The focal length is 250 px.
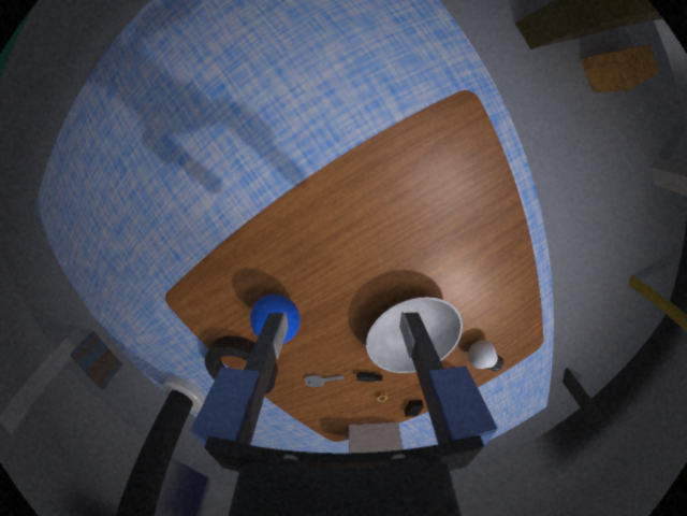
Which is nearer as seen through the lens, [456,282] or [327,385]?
[456,282]

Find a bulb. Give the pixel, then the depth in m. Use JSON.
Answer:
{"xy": [484, 356], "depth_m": 0.286}

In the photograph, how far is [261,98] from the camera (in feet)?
0.656

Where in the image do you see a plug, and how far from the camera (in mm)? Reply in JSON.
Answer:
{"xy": [368, 376], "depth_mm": 328}

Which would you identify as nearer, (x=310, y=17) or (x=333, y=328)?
(x=310, y=17)

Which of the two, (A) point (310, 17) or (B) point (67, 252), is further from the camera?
(B) point (67, 252)

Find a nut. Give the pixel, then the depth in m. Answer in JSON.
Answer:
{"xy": [381, 397], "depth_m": 0.363}

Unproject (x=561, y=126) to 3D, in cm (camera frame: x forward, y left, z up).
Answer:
(83.3, -117.9, 71.0)

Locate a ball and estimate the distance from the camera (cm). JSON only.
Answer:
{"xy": [275, 306], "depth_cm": 24.4}

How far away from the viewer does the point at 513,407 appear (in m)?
0.426

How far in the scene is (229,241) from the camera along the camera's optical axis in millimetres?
258

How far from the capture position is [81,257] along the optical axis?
0.858ft

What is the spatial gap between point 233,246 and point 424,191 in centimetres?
21.5

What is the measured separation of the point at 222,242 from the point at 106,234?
8.50 inches

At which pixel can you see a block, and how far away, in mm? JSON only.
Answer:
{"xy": [413, 407], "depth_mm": 359}

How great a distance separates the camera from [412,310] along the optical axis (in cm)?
29.0

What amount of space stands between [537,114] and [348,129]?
1290 millimetres

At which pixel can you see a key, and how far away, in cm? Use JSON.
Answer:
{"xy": [320, 380], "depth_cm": 33.9}

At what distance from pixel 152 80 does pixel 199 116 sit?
9.7cm

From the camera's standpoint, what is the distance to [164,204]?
238 millimetres

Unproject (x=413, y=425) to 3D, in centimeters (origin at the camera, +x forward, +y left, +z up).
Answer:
(41.2, -14.3, -34.0)

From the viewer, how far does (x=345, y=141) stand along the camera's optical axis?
220 millimetres

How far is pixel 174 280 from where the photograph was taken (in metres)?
0.277
